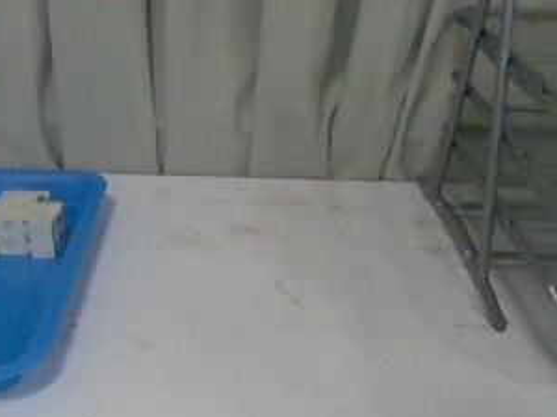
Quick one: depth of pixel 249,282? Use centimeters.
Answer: About 62.8 centimeters.
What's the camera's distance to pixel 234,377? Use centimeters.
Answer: About 51.4 centimeters.
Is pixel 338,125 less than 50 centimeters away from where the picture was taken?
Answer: No.
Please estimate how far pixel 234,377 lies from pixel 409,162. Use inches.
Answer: About 15.0 inches.
